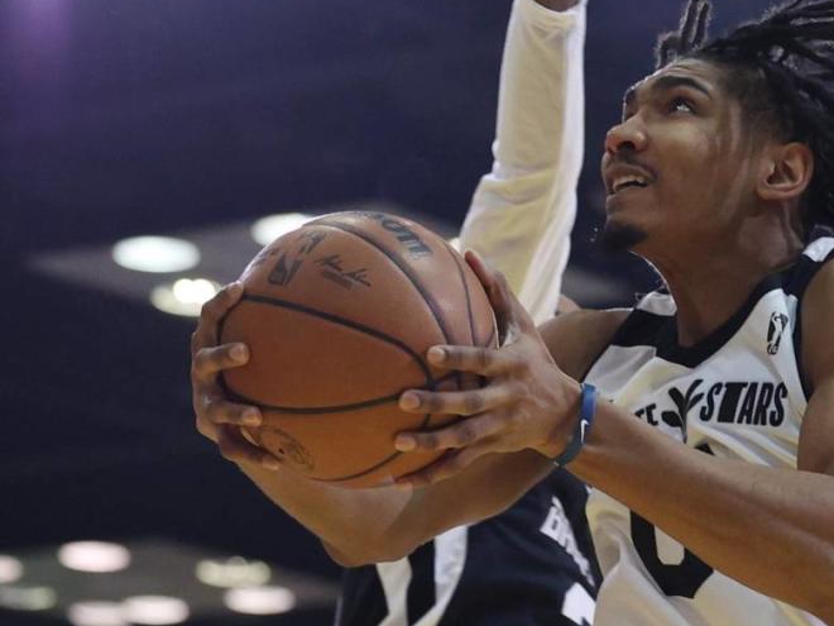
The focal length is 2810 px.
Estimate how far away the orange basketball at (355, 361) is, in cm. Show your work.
Edges: (219, 341), (497, 341)
Actual size ~ 29.6 cm
Apparent size = 497 - 219 = 278 px
Depth = focal length * actual size / apparent size = 2810 * 29.6 / 278 = 299.2 cm
